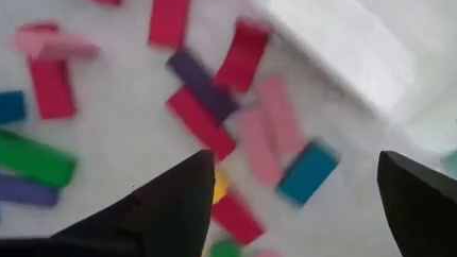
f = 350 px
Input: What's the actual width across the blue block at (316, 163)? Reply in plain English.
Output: Measured across, the blue block at (316, 163) comes to 3.3 centimetres.
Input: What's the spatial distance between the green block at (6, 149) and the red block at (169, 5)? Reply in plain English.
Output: In the real scene, the green block at (6, 149) and the red block at (169, 5) are separated by 21.4 centimetres, point to point.
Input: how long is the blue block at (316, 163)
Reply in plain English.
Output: The maximum extent of the blue block at (316, 163) is roughly 5.9 centimetres.
